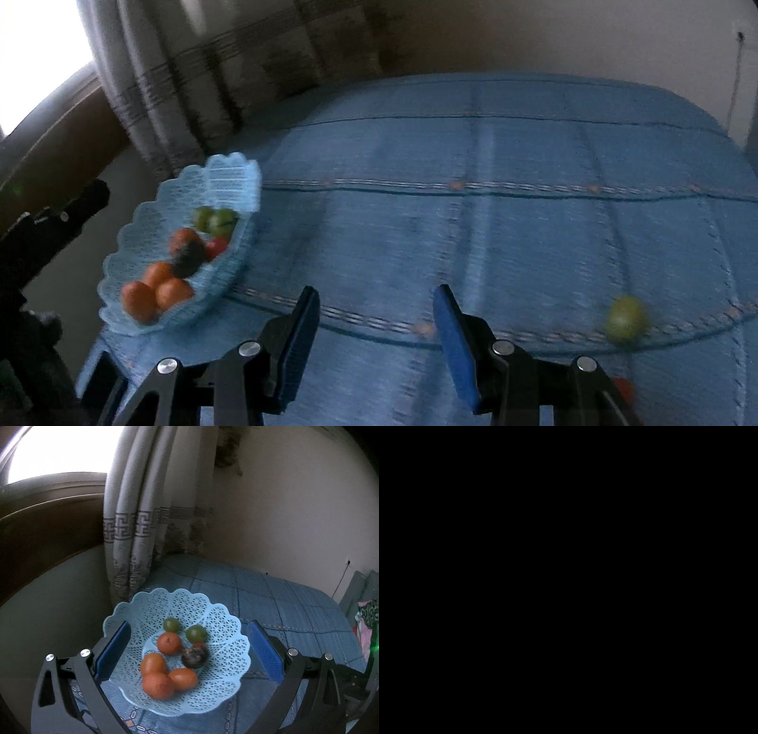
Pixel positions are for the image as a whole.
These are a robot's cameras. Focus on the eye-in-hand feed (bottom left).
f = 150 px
[request] the depth at the curtain seen at (132, 532)? Tell me briefly.
[reply] The curtain seen at (132, 532) has a depth from the camera of 24.3 cm.
[request] the depth at pixel (82, 524)? Tell me briefly.
[reply] Pixel (82, 524) has a depth from the camera of 21.1 cm.
[request] the depth at pixel (217, 470)? Tell me briefly.
[reply] Pixel (217, 470) has a depth from the camera of 87.5 cm.
[request] the depth at pixel (266, 482)? Tell me briefly.
[reply] Pixel (266, 482) has a depth from the camera of 82.0 cm.
